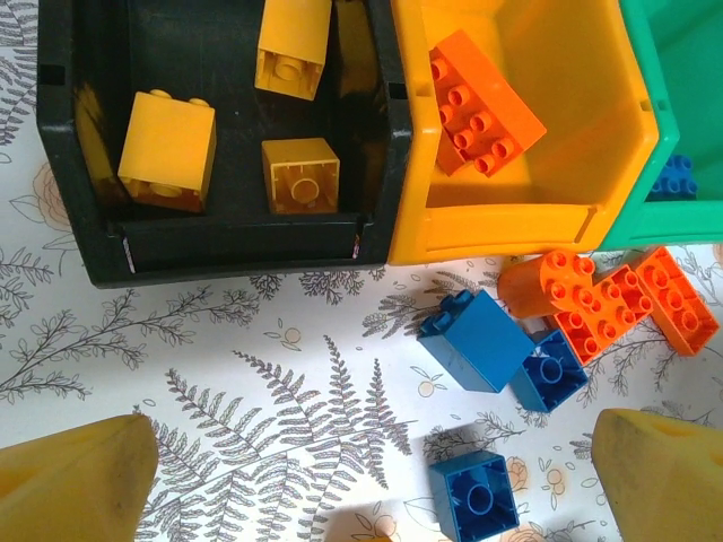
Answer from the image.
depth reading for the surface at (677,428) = 8.0 cm.
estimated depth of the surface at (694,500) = 6.6 cm.
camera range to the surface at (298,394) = 20.7 cm.
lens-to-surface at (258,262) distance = 18.4 cm.
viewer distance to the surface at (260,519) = 19.2 cm.
